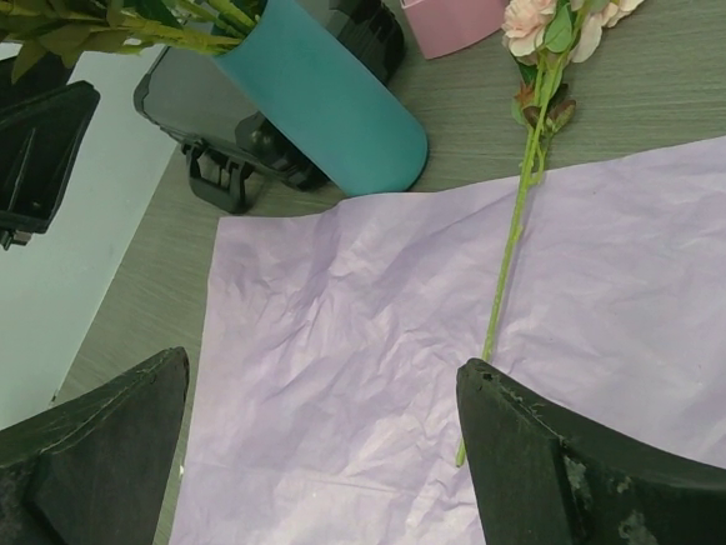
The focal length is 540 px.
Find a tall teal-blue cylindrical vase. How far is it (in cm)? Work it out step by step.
Location: (295, 71)
Opposite edges: (293, 141), (364, 67)
Apparent size = sqrt((364 - 293)^2 + (141 - 67)^2) = 103 px
Real size: about 8.6 cm
Distance = focal length * real size / apparent size = 540 * 8.6 / 103 = 45.1 cm
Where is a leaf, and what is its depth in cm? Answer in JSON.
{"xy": [34, 50], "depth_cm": 26.8}
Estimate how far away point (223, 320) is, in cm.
59.7
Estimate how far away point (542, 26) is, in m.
0.454
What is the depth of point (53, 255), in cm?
81.9
